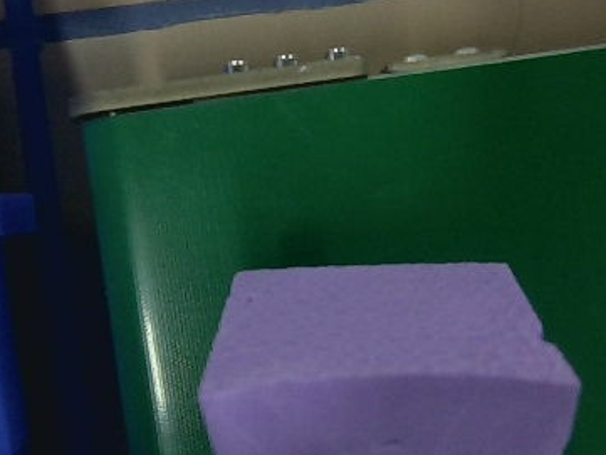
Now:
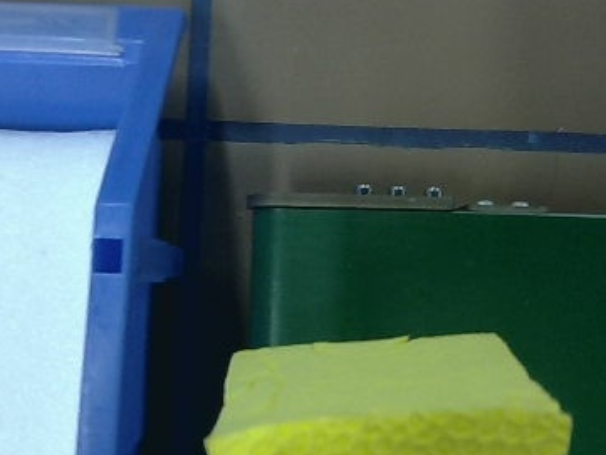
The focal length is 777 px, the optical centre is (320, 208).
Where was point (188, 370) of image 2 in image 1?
[71, 351]
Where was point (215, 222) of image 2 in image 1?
[72, 152]
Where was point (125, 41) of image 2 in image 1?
out of view
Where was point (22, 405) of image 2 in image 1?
out of view
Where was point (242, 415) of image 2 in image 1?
moved
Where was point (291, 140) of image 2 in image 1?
[154, 23]
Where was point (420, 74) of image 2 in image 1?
out of view
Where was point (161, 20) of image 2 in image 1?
out of view
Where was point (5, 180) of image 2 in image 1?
out of view
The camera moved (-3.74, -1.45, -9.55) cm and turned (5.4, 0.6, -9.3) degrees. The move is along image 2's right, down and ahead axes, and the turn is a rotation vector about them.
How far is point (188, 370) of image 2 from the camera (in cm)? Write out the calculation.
Same point in image 1: (71, 351)
Lens distortion: small
Without the rotation = (71, 351) rotated by (-5.4, -0.6, 9.3) degrees = (31, 384)
Disparity in x = 31 - 188 = -157 px
Pixels from centre = 31 - 320 = -289 px
Depth = (focal length × move right - pixels from centre × move ahead) / disparity = (777 × (-3.74) - (-289) × (-9.55)) / (-157) = (-2905.98 - 2759.95) / (-157) = -5665.93 / (-157) = 36.1 cm
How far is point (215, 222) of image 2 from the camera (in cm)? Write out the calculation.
Same point in image 1: (72, 152)
Lens distortion: small
Without the rotation = (72, 152) rotated by (-5.4, -0.6, 9.3) degrees = (71, 185)
Disparity in x = 71 - 215 = -144 px
Pixels from centre = 71 - 320 = -249 px
Depth = (focal length × move right - pixels from centre × move ahead) / disparity = (777 × (-3.74) - (-249) × (-9.55)) / (-144) = (-2905.98 - 2377.95) / (-144) = -5283.93 / (-144) = 36.7 cm
